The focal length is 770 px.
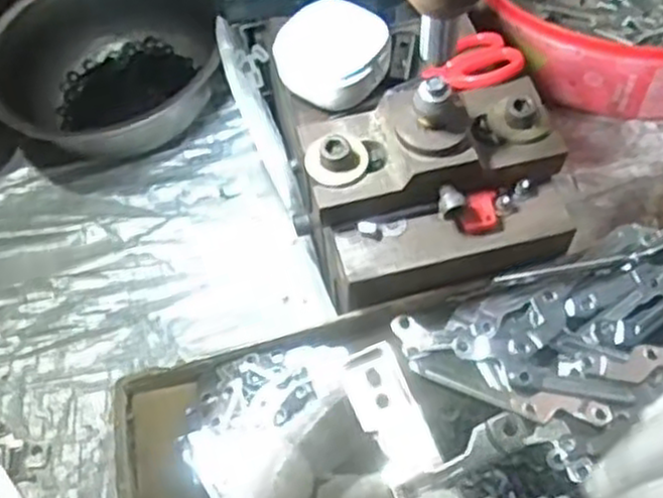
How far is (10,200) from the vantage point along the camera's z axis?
1.674ft

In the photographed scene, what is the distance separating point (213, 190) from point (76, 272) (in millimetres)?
102

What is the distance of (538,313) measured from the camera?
36.6 centimetres

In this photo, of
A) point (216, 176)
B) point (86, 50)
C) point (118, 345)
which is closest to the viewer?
point (118, 345)

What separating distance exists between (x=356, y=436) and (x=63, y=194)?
1.092 ft

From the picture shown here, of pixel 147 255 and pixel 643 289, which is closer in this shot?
pixel 643 289

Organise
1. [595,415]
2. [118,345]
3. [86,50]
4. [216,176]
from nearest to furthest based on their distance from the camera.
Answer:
[595,415] < [118,345] < [216,176] < [86,50]

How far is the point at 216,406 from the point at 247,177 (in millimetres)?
202

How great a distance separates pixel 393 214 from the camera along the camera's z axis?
0.357m

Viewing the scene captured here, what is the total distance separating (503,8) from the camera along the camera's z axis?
50.6 centimetres

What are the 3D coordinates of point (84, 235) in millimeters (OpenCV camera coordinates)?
(-158, -9, 491)

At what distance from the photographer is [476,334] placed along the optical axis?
36.5 cm

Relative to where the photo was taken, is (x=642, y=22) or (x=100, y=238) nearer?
(x=100, y=238)

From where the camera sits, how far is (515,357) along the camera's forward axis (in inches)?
13.99

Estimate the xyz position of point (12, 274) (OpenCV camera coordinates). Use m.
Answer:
(-0.200, 0.016, 0.482)

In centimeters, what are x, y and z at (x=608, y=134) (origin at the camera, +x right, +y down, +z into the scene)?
(18.6, -7.7, 51.6)

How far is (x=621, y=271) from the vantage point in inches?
14.74

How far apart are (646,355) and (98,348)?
0.300m

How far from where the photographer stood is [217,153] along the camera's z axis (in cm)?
52.4

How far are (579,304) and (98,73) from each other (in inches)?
15.18

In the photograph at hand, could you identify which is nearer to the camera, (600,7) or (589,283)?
(589,283)

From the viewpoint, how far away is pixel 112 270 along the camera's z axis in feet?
1.570

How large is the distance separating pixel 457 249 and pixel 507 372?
0.199 ft
